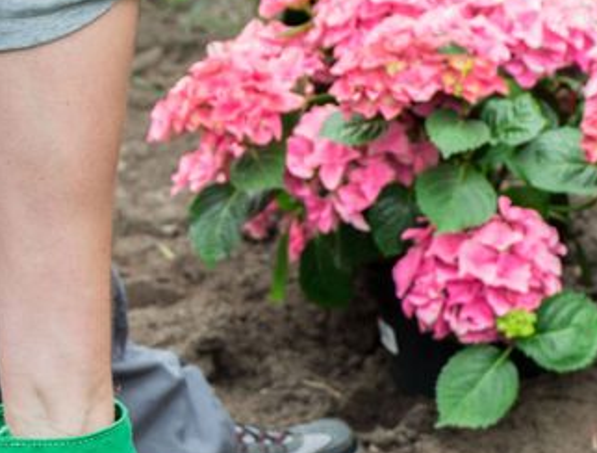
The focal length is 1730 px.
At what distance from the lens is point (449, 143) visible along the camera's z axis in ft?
9.68

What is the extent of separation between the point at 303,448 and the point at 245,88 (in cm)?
65

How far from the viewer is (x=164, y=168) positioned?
4.40 meters

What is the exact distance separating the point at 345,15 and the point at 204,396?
0.72 meters

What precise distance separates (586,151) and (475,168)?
0.65ft

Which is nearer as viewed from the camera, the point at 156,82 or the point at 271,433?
the point at 271,433

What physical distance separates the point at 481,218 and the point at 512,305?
0.19 metres

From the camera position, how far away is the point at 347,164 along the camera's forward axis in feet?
10.2

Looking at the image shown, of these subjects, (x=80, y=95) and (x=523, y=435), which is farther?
(x=523, y=435)

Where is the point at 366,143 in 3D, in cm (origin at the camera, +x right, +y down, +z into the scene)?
(12, -15, 307)

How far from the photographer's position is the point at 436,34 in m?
2.95

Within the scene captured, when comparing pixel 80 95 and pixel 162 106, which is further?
pixel 162 106

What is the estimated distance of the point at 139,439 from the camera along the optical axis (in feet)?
9.08

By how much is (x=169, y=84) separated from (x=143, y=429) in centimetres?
208

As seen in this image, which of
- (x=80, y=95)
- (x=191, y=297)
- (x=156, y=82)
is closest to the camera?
(x=80, y=95)

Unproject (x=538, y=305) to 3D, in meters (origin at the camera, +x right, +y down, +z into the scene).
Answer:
(0.43, 0.14, 3.12)

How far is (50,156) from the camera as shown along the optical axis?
163cm

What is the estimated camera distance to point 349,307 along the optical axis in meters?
3.55

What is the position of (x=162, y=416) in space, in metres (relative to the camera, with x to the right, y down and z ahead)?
(-0.22, 0.31, 2.81)

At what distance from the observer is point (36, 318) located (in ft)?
5.59

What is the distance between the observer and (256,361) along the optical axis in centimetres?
350

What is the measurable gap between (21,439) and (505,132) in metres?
1.45

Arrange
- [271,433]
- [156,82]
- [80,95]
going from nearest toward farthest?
[80,95], [271,433], [156,82]
